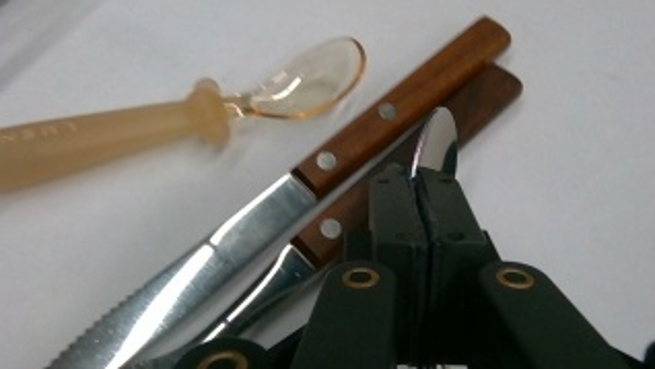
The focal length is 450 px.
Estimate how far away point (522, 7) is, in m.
0.195
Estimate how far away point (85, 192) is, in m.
0.141
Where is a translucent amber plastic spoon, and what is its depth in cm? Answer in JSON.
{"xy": [5, 159], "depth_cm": 12.7}
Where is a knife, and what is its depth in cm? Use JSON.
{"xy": [153, 310], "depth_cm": 12.1}
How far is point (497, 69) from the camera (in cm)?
16.3
